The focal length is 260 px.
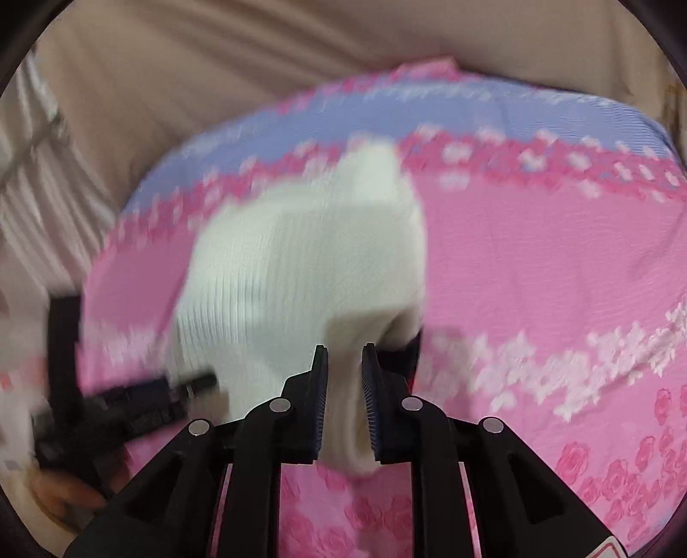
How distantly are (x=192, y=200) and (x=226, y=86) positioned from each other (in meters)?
0.321

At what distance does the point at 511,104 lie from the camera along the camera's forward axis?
0.960 feet

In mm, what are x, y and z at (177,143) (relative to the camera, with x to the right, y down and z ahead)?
(-471, -411, 560)

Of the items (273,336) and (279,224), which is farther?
(279,224)

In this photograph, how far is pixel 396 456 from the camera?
0.215 ft

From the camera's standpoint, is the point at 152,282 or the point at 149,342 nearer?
the point at 149,342

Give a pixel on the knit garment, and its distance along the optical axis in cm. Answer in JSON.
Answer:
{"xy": [300, 265], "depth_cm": 17.1}

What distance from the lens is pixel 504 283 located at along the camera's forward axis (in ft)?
0.657

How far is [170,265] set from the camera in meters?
0.352

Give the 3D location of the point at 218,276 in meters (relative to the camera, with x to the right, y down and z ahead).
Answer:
(-0.099, -0.010, 0.194)

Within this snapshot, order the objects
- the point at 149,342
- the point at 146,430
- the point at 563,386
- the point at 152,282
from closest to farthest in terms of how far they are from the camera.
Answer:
the point at 146,430
the point at 563,386
the point at 149,342
the point at 152,282

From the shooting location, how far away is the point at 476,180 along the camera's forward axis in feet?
0.839

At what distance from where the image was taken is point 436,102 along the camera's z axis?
335 millimetres

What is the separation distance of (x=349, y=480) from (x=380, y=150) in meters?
0.265

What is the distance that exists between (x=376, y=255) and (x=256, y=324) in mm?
90

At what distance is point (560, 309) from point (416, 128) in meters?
0.302

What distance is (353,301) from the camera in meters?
0.148

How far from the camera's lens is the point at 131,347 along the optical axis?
30.6cm
